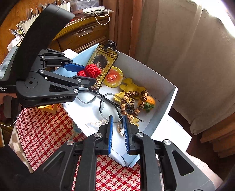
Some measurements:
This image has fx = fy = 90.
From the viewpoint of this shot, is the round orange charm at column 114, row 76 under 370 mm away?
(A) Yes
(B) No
A
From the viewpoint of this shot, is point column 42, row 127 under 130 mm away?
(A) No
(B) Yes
A
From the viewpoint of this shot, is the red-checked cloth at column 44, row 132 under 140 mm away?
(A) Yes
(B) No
B
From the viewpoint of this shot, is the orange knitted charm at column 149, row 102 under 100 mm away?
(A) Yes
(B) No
B
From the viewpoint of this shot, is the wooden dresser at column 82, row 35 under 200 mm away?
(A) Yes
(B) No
B
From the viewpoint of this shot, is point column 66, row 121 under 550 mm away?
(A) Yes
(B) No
A
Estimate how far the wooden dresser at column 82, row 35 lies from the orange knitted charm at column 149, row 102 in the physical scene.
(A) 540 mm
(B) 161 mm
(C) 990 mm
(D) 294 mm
A
